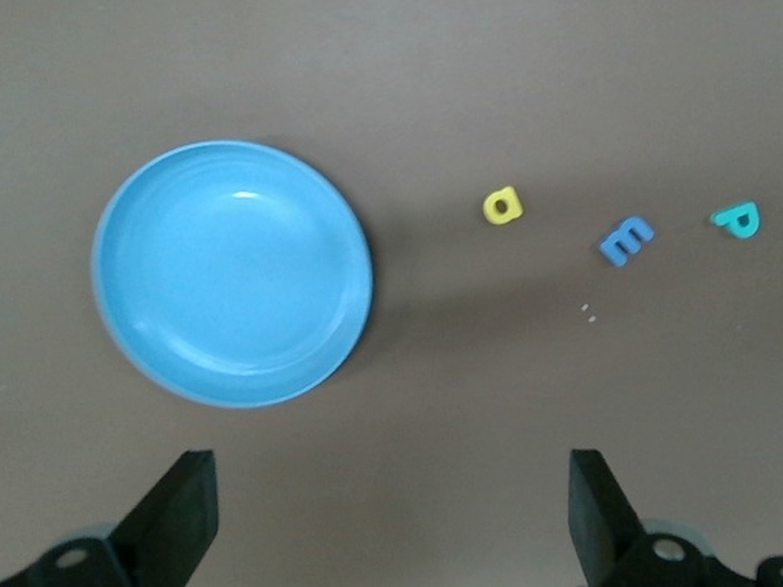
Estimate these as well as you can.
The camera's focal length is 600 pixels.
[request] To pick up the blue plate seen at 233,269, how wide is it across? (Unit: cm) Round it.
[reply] 20
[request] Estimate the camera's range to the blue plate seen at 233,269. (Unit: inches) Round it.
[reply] 18
